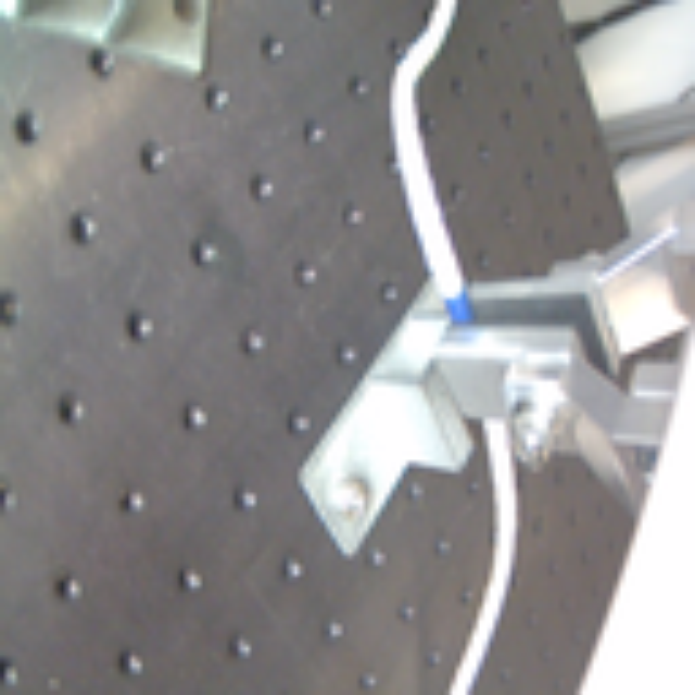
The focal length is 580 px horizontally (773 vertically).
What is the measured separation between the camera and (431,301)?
0.723ft

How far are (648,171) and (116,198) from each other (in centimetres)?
101.4

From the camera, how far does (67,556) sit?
0.469ft

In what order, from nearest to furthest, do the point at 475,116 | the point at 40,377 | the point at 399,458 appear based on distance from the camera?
the point at 40,377, the point at 399,458, the point at 475,116

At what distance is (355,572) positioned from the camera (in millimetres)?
203

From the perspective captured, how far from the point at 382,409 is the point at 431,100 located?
0.097m

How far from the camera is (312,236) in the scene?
0.192 m

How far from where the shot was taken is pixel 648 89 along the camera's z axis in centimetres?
88.4

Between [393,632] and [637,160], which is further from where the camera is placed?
[637,160]

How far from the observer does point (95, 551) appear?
14.8 cm

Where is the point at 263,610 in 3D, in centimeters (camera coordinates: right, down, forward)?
(-2.6, 6.3, 18.0)

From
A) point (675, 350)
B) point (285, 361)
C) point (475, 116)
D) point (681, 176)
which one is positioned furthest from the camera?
point (681, 176)

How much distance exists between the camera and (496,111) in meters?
0.252

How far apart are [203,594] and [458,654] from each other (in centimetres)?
12.4

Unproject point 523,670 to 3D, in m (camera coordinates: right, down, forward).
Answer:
(0.091, 0.121, 0.267)

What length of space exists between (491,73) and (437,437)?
0.448 ft

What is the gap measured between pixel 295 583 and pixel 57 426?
0.087 meters

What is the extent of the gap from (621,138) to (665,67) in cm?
12.6

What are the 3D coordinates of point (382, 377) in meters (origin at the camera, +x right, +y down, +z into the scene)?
(0.014, 0.007, 0.202)

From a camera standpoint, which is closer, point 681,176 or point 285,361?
point 285,361

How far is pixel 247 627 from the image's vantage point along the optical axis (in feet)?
0.578

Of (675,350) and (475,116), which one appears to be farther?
(675,350)

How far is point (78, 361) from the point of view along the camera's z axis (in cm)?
14.6
